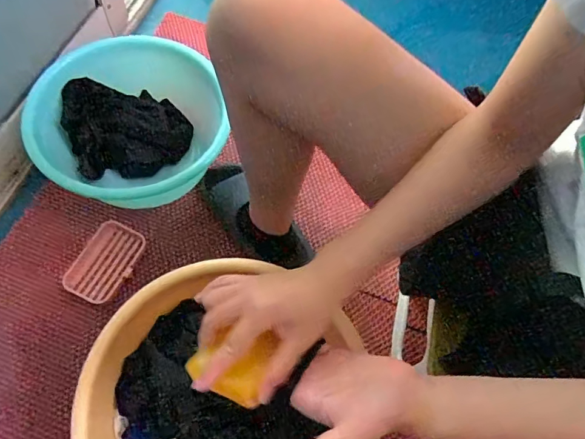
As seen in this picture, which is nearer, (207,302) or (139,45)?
(207,302)

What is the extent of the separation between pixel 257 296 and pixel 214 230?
40.8 centimetres

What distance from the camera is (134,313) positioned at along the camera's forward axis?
1.847 feet

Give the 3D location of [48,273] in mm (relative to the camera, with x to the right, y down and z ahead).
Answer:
(-436, 97, 751)

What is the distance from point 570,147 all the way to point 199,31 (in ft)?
2.662

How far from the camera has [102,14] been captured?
0.833 metres

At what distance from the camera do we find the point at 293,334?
0.353 m

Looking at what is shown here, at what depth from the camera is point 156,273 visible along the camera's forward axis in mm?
737

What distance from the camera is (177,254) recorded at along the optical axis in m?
0.742

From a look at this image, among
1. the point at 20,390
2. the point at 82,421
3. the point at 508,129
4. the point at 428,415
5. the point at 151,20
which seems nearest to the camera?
the point at 428,415

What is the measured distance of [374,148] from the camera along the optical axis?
0.491 m

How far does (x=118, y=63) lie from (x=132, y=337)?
47.0cm

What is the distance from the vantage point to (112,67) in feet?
2.427

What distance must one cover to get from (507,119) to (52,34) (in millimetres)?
765

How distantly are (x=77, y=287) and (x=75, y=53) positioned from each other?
0.384 meters

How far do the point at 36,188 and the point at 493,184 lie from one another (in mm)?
699

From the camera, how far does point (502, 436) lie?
0.312 m

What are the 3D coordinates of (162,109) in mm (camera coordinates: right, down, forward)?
(-243, -204, 791)

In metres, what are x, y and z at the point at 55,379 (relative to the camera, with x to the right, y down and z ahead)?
(-0.420, 0.284, 0.744)

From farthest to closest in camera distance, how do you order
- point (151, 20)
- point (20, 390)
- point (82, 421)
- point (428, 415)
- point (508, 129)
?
point (151, 20), point (20, 390), point (82, 421), point (508, 129), point (428, 415)

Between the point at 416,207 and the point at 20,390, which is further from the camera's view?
the point at 20,390

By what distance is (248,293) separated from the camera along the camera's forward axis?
1.207 ft

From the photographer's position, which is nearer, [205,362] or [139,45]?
[205,362]
